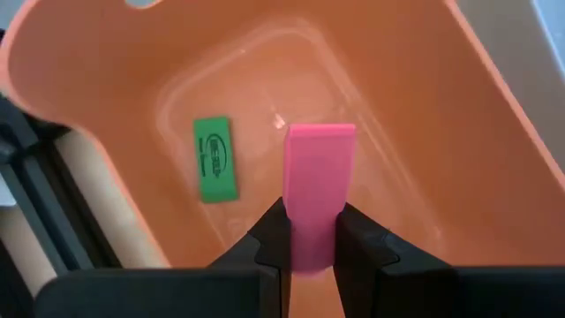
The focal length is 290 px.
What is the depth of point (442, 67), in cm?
11.1
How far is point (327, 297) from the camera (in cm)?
16.5
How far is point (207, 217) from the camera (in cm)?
16.6
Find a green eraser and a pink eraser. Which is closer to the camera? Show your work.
Green eraser: pixel (213, 140), depth ≈ 16.4 cm
Pink eraser: pixel (320, 144), depth ≈ 7.8 cm
Depths: 7.8 < 16.4
Closer: pink eraser
